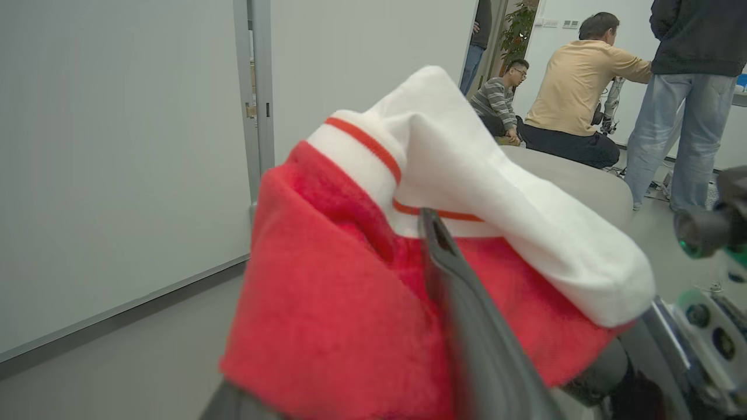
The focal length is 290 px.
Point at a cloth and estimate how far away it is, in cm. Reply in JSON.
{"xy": [587, 62], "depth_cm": 156.3}
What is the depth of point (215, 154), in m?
0.66
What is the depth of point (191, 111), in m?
0.59
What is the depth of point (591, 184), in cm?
87.5
